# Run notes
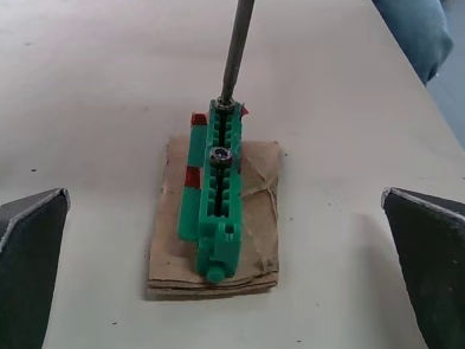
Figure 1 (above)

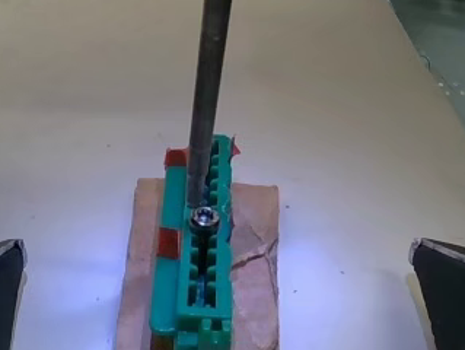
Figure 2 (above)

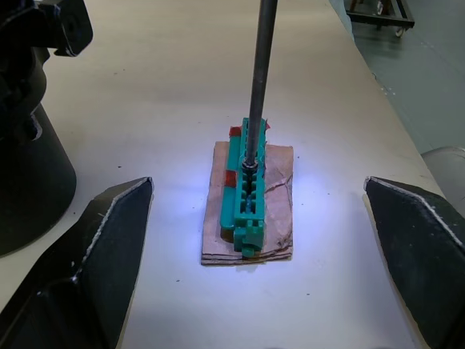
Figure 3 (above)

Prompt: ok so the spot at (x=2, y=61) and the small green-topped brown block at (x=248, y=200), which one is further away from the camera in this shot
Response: small green-topped brown block at (x=248, y=200)

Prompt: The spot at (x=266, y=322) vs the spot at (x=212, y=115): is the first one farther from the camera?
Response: nope

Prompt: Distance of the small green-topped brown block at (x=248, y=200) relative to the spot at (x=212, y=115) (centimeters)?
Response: 5.7

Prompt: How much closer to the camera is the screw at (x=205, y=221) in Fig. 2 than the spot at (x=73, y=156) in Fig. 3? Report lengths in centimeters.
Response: 2.5

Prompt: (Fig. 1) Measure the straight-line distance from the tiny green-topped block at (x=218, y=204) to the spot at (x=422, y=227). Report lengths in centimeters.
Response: 4.0

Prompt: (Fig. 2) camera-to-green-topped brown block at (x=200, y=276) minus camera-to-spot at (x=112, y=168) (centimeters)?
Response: -3.3

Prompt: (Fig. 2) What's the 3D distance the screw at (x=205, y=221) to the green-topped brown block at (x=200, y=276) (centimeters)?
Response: 0.9

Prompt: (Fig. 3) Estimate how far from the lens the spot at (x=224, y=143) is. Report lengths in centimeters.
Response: 12.1

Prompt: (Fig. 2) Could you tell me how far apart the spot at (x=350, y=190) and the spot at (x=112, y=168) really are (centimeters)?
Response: 5.3

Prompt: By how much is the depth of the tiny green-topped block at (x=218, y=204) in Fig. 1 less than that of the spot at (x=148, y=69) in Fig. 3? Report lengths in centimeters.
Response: 6.0

